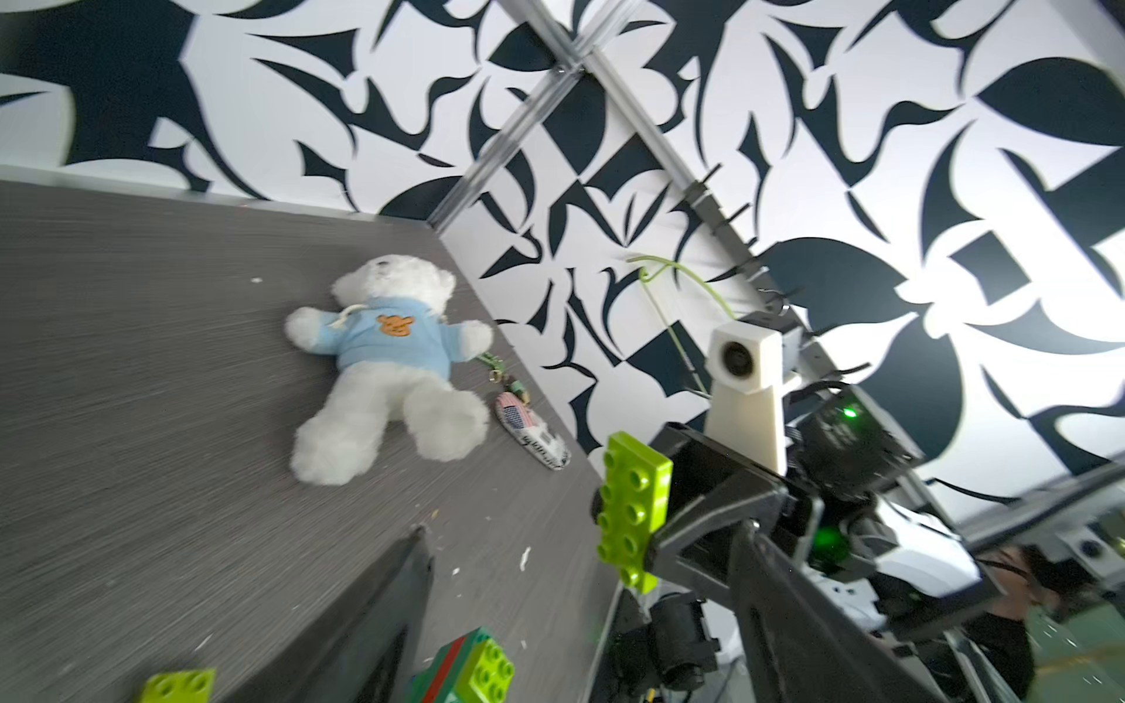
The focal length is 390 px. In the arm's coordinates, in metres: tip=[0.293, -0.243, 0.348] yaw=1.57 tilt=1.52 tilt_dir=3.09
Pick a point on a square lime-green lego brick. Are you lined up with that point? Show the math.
Square lime-green lego brick: at (486, 672)
Going straight down, the gripper lands: below the image
Offset right in the image: about 0.134 m
Offset up in the image: about 0.074 m
Image right, in the arm's axes = (cos(yaw), sin(yaw)) = (cos(1.57), sin(1.57)) = (0.001, 1.000)
Image up, in the arm's axes = (-sin(yaw), cos(yaw)) = (-1.000, 0.001)
Move = offset right * image right + offset up * image up = 0.134 * (0.001, 1.000) + 0.074 * (-1.000, 0.001) = (-0.074, 0.134) m
New position = tip + move = (0.293, -0.243) + (-0.074, 0.134) = (0.219, -0.109) m
Distance to move = sqrt((-0.074)^2 + 0.134^2) = 0.153 m
Lined up (within 0.02 m)? 0.153 >= 0.02, so no
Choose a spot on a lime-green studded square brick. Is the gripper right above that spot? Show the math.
Lime-green studded square brick: at (638, 470)
Going straight down, the gripper lands: below the image
Offset right in the image: about 0.044 m
Offset up in the image: about 0.058 m
Image right, in the arm's axes = (cos(yaw), sin(yaw)) = (cos(1.57), sin(1.57)) = (0.001, 1.000)
Image up, in the arm's axes = (-sin(yaw), cos(yaw)) = (-1.000, 0.001)
Move = offset right * image right + offset up * image up = 0.044 * (0.001, 1.000) + 0.058 * (-1.000, 0.001) = (-0.058, 0.044) m
New position = tip + move = (0.293, -0.243) + (-0.058, 0.044) = (0.235, -0.199) m
Distance to move = sqrt((-0.058)^2 + 0.044^2) = 0.073 m
Lined up (within 0.02 m)? 0.073 >= 0.02, so no
